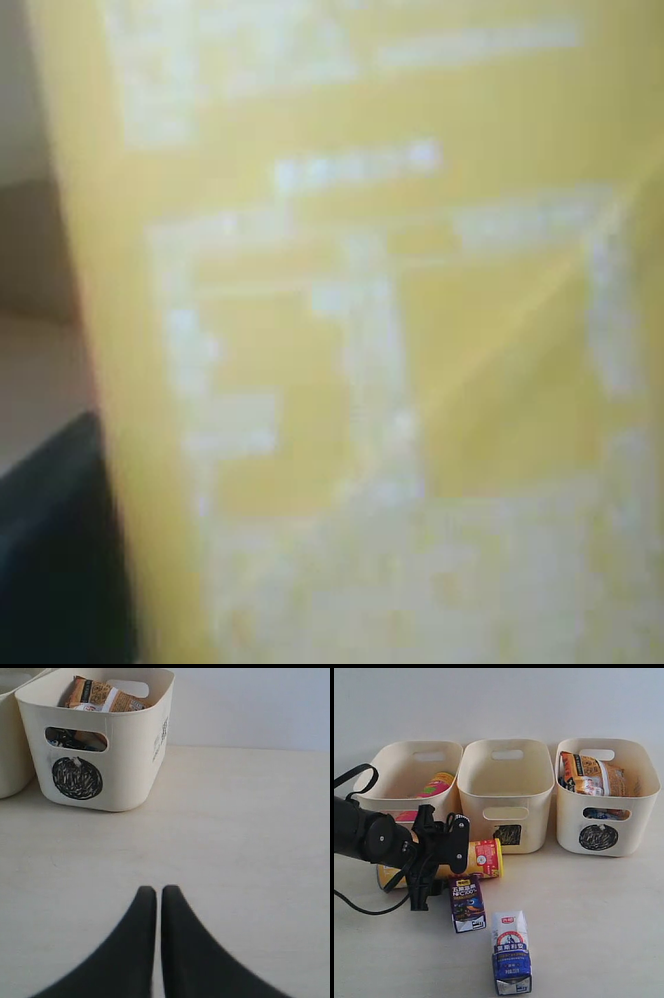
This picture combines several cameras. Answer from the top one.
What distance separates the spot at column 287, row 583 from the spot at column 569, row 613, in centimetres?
about 2.2 centimeters
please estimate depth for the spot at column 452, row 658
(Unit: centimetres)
about 8.7 centimeters
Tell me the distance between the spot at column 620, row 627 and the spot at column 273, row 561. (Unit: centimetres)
about 2.7 centimeters
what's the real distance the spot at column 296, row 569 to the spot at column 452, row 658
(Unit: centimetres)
about 1.3 centimeters
